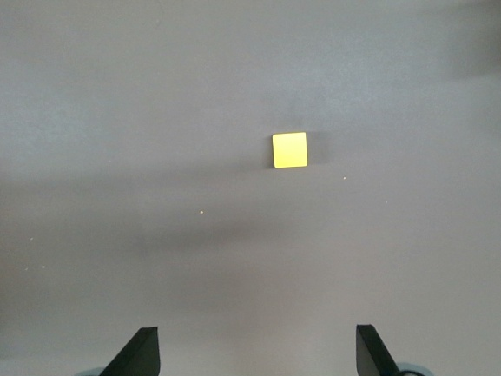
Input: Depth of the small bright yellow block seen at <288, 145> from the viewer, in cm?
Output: 49.6cm
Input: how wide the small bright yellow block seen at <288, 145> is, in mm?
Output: 49mm
